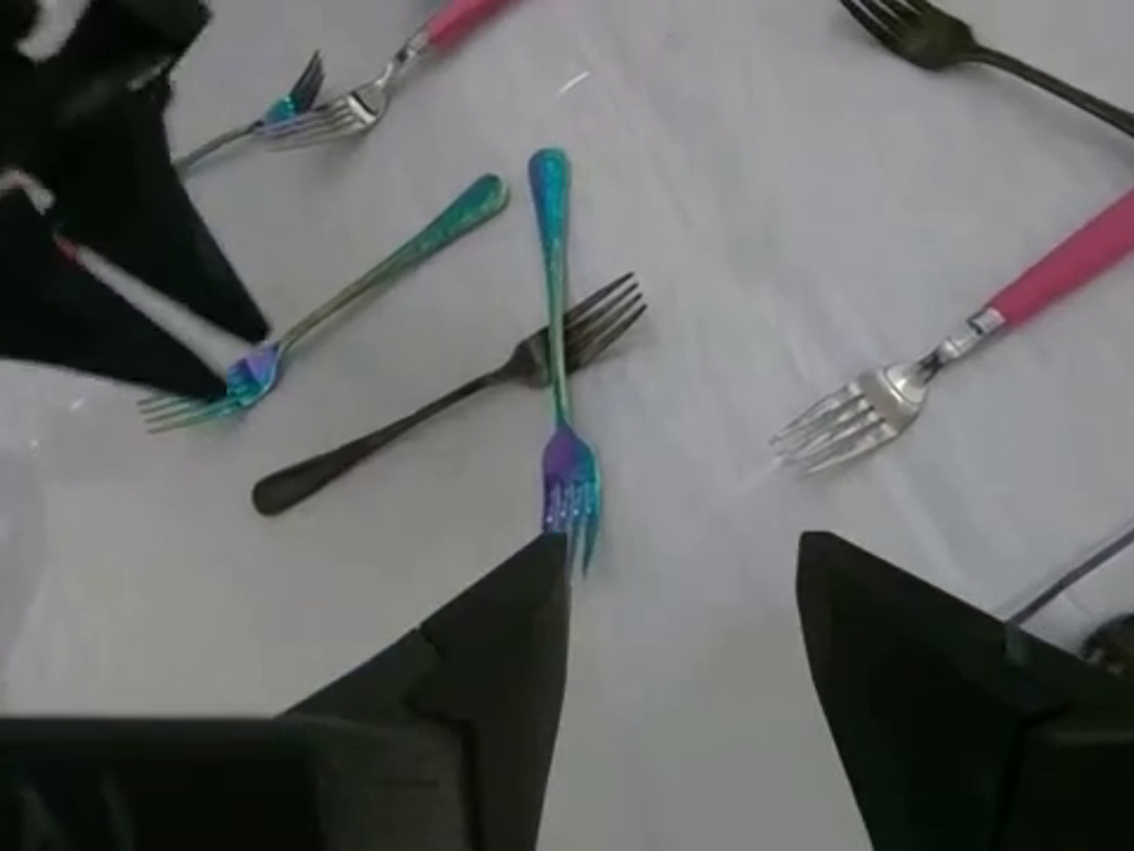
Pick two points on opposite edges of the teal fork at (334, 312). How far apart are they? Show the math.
True size ≈ 21.7 cm
Opposite edges: (155, 431), (506, 200)
Apparent size = √((506 - 155)² + (431 - 200)²) = 420 px
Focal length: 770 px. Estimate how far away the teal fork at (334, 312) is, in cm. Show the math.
Distance from the camera = focal length · true size / apparent size = 770 · 21.7 / 420 = 39.8 cm
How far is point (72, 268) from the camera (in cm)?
19.5
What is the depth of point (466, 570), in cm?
32.8
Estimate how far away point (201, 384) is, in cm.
22.1
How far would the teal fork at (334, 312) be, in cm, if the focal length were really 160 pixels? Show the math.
Distance from the camera = focal length · true size / apparent size = 160 · 21.7 / 420 = 8.3 cm
